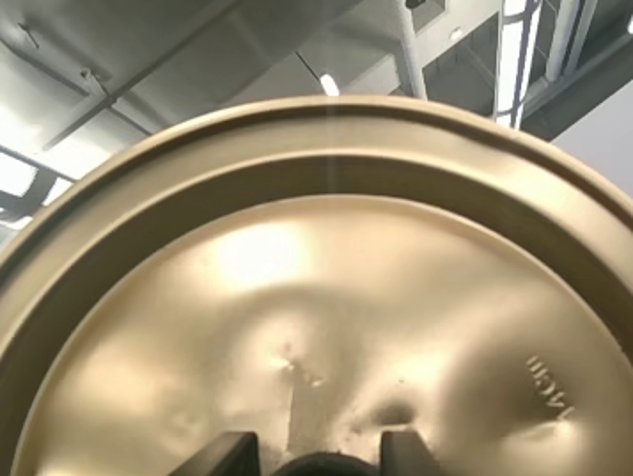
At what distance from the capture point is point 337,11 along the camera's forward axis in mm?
1368

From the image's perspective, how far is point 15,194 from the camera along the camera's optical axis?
3.789ft

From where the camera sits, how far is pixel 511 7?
144.0 centimetres

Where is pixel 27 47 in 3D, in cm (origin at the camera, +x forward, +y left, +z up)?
(113.3, 43.8, 29.0)

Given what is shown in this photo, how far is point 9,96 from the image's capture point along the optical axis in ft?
3.905

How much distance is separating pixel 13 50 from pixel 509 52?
3.357 ft

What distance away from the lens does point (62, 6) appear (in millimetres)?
1101

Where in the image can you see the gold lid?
[401,313]

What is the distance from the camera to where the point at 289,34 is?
135.2 cm

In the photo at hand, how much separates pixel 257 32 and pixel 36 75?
382 millimetres

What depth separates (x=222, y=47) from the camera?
4.237 ft

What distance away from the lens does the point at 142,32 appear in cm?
119.1

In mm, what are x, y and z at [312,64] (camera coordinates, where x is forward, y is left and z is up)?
(1574, 4, 381)

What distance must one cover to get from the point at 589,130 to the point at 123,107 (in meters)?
1.076
